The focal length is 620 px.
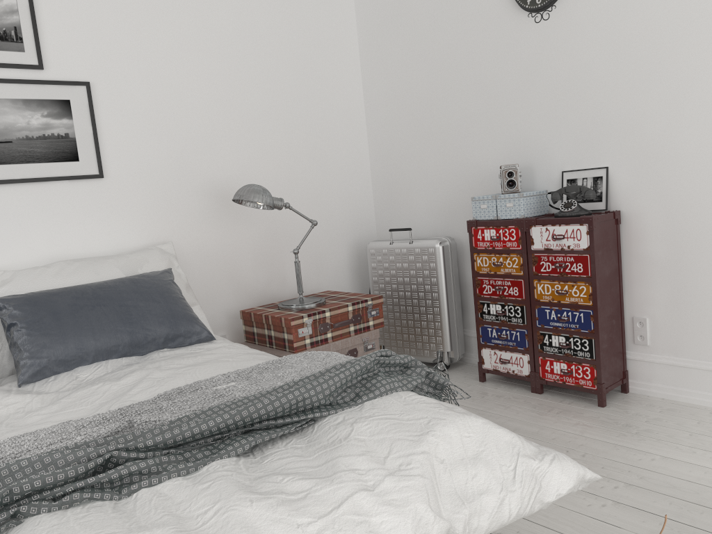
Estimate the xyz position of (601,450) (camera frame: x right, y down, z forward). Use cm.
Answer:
(101, 76, 254)

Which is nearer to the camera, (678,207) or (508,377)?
(678,207)

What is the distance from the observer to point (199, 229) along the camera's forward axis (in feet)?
11.7

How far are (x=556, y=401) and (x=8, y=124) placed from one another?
9.82ft

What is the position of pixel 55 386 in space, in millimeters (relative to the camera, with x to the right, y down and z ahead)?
(-1140, 456, 2343)

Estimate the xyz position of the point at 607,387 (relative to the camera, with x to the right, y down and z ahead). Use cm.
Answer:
(123, 59, 303)

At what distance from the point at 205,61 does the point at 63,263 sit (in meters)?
1.44

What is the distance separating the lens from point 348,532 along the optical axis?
1.29m

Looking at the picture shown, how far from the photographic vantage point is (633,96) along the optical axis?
9.64 feet

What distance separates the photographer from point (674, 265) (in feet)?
9.57

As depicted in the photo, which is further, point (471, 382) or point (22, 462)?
point (471, 382)

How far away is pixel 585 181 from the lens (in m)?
3.18

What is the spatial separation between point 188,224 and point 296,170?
83cm

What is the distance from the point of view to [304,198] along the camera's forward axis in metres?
4.04

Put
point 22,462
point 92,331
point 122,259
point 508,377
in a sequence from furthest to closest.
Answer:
point 508,377
point 122,259
point 92,331
point 22,462

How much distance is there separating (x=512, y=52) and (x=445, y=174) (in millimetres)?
835

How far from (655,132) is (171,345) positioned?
7.99 feet

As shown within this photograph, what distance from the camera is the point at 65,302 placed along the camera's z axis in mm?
2598

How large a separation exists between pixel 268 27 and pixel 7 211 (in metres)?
1.88

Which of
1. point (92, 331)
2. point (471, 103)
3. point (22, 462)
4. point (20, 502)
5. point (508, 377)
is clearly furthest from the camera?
point (471, 103)

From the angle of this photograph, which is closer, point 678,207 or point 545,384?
point 678,207

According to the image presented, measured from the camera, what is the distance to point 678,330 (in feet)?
9.68

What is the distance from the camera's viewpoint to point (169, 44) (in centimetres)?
342
